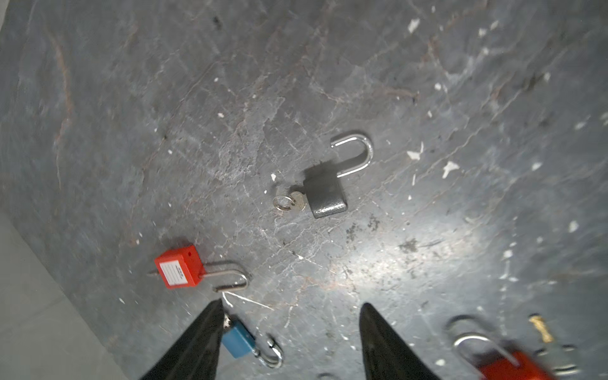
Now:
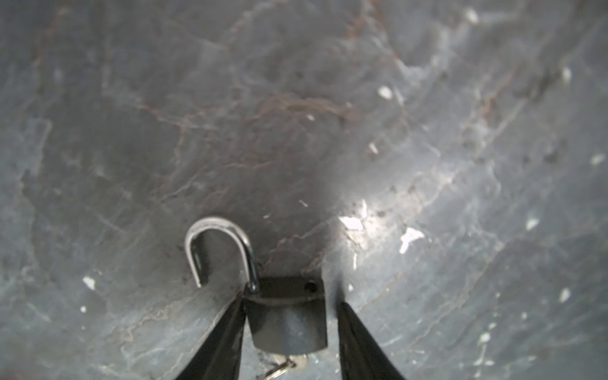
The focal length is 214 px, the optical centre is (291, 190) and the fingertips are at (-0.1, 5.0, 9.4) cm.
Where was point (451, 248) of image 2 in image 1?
[477, 177]
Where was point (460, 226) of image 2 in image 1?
[483, 164]
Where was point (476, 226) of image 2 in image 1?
[494, 164]
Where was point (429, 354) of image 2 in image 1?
[462, 261]
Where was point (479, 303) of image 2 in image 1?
[501, 223]
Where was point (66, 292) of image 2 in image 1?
[261, 180]
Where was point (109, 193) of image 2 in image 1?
[297, 131]
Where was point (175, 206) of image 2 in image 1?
[324, 139]
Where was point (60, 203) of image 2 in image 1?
[275, 134]
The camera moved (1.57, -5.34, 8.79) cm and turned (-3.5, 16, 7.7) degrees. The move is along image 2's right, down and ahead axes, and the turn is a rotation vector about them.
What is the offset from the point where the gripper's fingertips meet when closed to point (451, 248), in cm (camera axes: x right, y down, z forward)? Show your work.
Match in image 1: (477, 177)
Lens distortion: small
Corrected for the turn = (477, 177) rotated by (3.5, -16, -7.7) degrees = (388, 150)
Parallax in y = 150 − 248 = -98 px
Pixels from centre = 150 − 190 = -40 px
Depth = (focal length × move down − pixels from centre × move ahead) ÷ parallax = (214 × (-5.34) − (-40) × 8.79) ÷ (-98) = (-1142.76 − (-351.6)) ÷ (-98) = -791.16 ÷ (-98) = 8.1 cm
Right of the camera ≈ 6.1 cm
Down from the camera ≈ 2.0 cm
From the fingertips = (right, down, depth) − fingertips = (6.1, 2.0, 8.1) − (-0.1, 5.0, 9.4) = (6.2, -3.0, -1.3) cm
Between the fingers? no
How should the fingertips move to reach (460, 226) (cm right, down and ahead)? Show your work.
Match in image 1: (483, 164)
Lens distortion: small
Corrected for the turn = (483, 164) rotated by (3.5, -16, -7.7) degrees = (392, 138)
Parallax in y = 138 − 226 = -88 px
Pixels from centre = 138 − 190 = -52 px
Depth = (focal length × move down − pixels from centre × move ahead) ÷ parallax = (214 × (-5.34) − (-52) × 8.79) ÷ (-88) = (-1142.76 − (-457.08)) ÷ (-88) = -685.68 ÷ (-88) = 7.8 cm
Right of the camera = (x − centre x) × depth ÷ focal length = (460 − 291) × 7.8 ÷ 214 = 6.2 cm
Down from the camera = (y − centre y) × depth ÷ focal length = (226 − 190) × 7.8 ÷ 214 = 1.3 cm
From the fingertips = (right, down, depth) − fingertips = (6.2, 1.3, 7.8) − (-0.1, 5.0, 9.4) = (6.3, -3.7, -1.6) cm
Between the fingers? no
